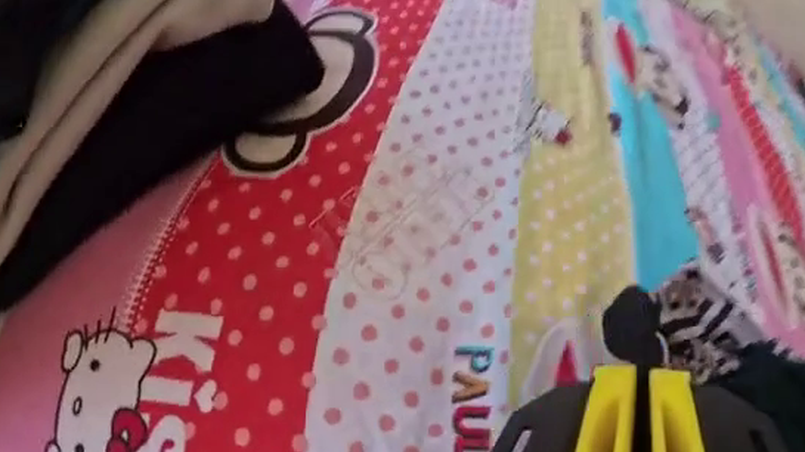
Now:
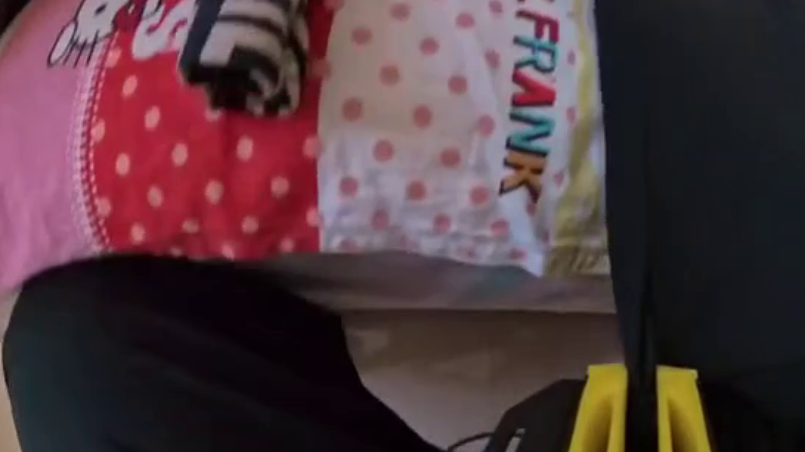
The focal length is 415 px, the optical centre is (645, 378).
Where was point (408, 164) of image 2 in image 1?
out of view
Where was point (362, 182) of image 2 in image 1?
out of view
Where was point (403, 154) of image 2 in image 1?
out of view
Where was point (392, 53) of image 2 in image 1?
out of view
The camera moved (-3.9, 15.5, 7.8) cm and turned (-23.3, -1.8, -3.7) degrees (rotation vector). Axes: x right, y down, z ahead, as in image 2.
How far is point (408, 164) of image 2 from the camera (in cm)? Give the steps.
Same point in image 1: out of view, so can't triangulate
Depth by eye ~ 16.3 cm
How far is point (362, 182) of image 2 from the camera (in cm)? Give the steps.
Same point in image 1: out of view, so can't triangulate
Depth by eye ~ 15.5 cm
